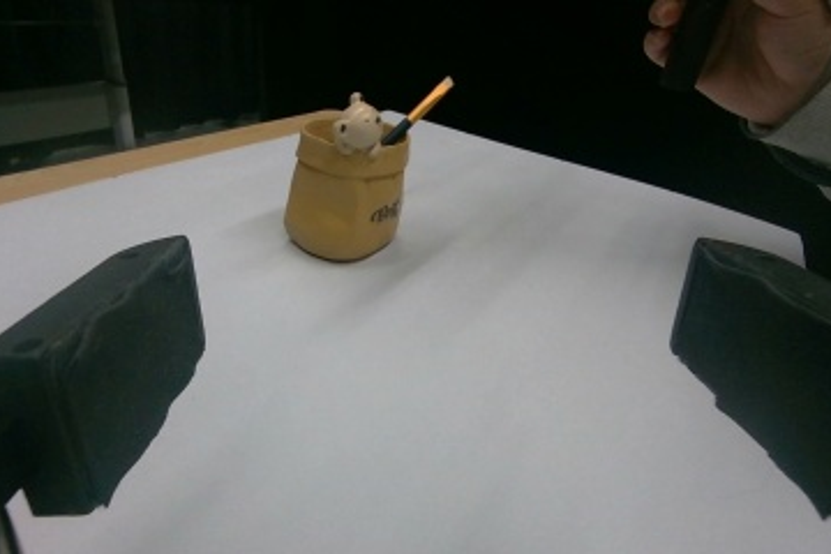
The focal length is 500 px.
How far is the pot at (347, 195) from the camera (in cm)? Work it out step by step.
Physical span ~ 7.3 cm
Opposite edges: (292, 183), (401, 203)
Apparent span = sqrt((401 - 292)**2 + (203 - 183)**2) = 111 px
Depth = focal length * physical span / apparent span = 500 * 7.3 / 111 = 32.9 cm
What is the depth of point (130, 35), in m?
2.08
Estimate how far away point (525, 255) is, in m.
0.38
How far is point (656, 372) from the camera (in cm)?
27.7
